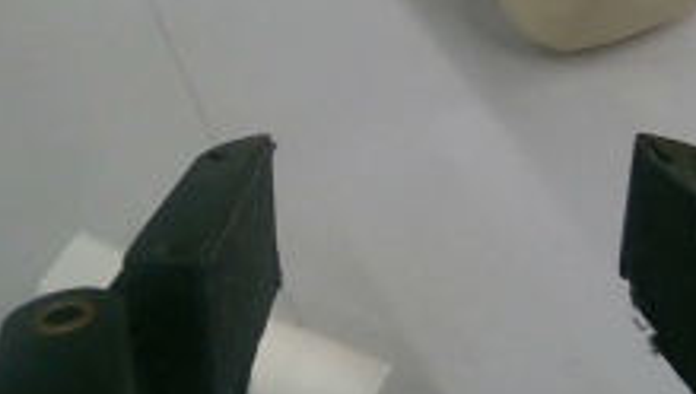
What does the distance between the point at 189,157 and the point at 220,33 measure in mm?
51

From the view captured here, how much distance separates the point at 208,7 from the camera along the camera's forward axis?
247 millimetres

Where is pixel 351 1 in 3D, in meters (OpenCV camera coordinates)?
(0.001, -0.071, 0.246)

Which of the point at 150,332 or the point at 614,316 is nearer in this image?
the point at 150,332

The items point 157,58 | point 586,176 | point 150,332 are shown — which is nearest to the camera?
point 150,332

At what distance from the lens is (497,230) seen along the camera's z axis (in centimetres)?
20.1

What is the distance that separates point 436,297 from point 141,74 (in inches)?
4.82

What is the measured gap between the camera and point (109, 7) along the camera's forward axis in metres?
0.248

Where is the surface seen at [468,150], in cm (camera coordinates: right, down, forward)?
(3.8, -1.5, 21.4)

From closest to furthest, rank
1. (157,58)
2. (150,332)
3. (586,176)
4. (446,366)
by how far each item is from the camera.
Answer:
(150,332)
(446,366)
(586,176)
(157,58)

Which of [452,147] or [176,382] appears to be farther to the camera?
[452,147]

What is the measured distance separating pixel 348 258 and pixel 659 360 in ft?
0.289

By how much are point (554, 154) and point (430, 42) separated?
0.059m

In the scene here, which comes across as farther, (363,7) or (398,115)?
(363,7)

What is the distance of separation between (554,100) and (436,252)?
2.69 inches

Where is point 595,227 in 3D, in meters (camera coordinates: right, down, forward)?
(0.073, 0.009, 0.201)

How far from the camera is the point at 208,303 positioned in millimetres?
73

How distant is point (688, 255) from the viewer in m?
0.083

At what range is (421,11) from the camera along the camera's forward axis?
0.243 m

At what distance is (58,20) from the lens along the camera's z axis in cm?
24.5

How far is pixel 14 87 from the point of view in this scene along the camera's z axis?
9.10 inches

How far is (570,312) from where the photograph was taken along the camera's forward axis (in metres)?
0.188

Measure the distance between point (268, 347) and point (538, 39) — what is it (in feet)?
0.438
